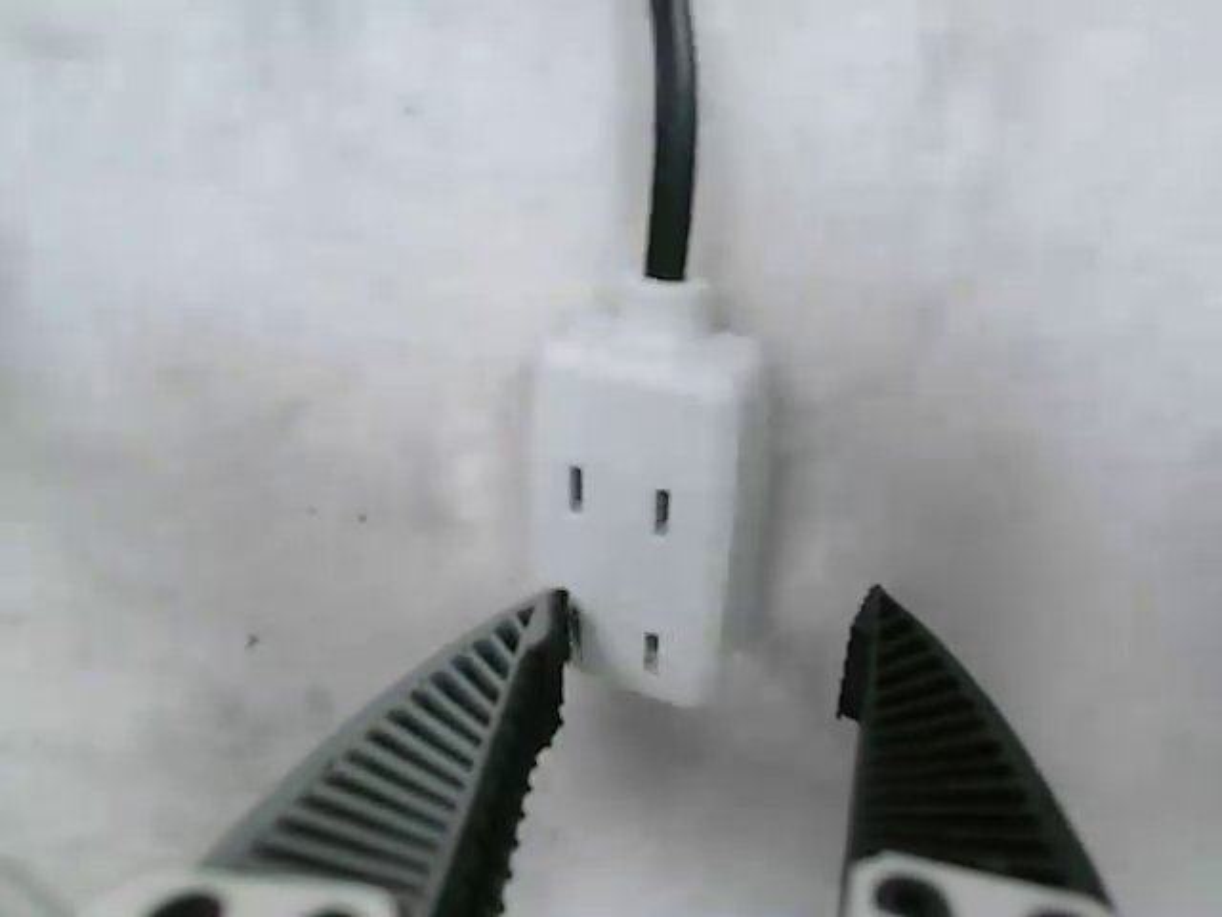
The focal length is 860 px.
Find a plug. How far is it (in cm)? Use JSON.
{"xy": [652, 402], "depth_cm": 10.5}
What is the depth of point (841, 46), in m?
0.101
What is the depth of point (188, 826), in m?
0.156
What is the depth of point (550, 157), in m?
0.105
